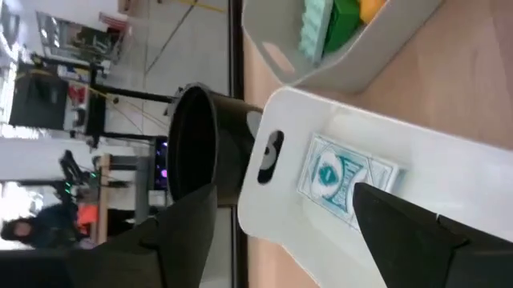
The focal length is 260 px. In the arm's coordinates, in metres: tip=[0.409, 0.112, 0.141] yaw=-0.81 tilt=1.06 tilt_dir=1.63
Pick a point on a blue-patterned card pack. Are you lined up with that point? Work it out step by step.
Blue-patterned card pack: pixel (341, 178)
Going straight down, the gripper lands at: (430, 200)
Gap right in the picture ≈ -0.069 m
Gap up in the picture ≈ 0.023 m
Picture right, in the arm's axes = (cos(yaw), sin(yaw)) = (cos(-0.81), sin(-0.81)) = (0.689, -0.724)
Picture up, in the arm's axes = (-sin(yaw), cos(yaw)) = (0.724, 0.689)
Move = gap right × picture right + gap up × picture up = -0.069 × (0.689, -0.724) + 0.023 × (0.724, 0.689) = (-0.031, 0.066) m
Goal = tip + move = (0.409, 0.112) + (-0.031, 0.066) = (0.378, 0.178) m
Length of the move = √((-0.031)² + 0.066²) = 0.073 m
Lined up (within 0.02 m)? 0.073 ≥ 0.02, so no
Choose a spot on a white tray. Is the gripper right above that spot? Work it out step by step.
White tray: pixel (449, 184)
Going straight down, the gripper lands at: (430, 200)
Gap right in the picture ≈ 0.014 m
Gap up in the picture ≈ 0.010 m
Picture right, in the arm's axes = (cos(yaw), sin(yaw)) = (cos(-0.81), sin(-0.81)) = (0.689, -0.724)
Picture up, in the arm's axes = (-sin(yaw), cos(yaw)) = (0.724, 0.689)
Move = gap right × picture right + gap up × picture up = 0.014 × (0.689, -0.724) + 0.010 × (0.724, 0.689) = (0.017, -0.003) m
Goal = tip + move = (0.409, 0.112) + (0.017, -0.003) = (0.426, 0.109) m
Length of the move = √(0.017² + (-0.003)²) = 0.017 m
Lined up (within 0.02 m)? 0.017 < 0.02, so yes
